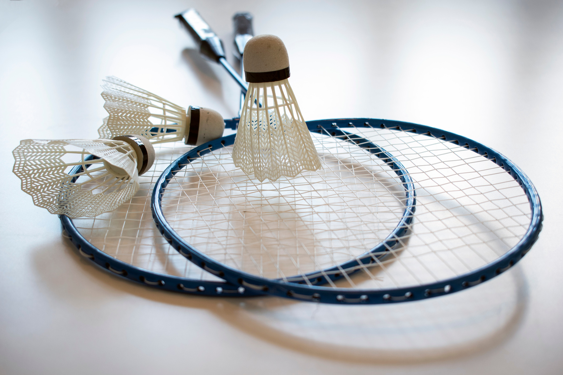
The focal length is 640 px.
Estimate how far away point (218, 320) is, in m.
0.315
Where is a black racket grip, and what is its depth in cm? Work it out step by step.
Location: (202, 34)
Opposite edges: (184, 12), (220, 58)
Size in pixels = √((220 − 184)² + (58 − 12)²) = 58 px
Actual size ≈ 5.4 cm
Distance = focal length × actual size ÷ size in pixels = 640 × 5.4 ÷ 58 = 59.6 cm
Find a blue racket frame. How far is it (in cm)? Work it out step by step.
Location: (353, 292)
Opposite edges: (159, 227), (542, 219)
Size in pixels = √((542 − 159)² + (227 − 219)²) = 383 px
Actual size ≈ 18.4 cm
Distance = focal length × actual size ÷ size in pixels = 640 × 18.4 ÷ 383 = 30.7 cm
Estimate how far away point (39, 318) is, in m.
0.318
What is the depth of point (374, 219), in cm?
36.4
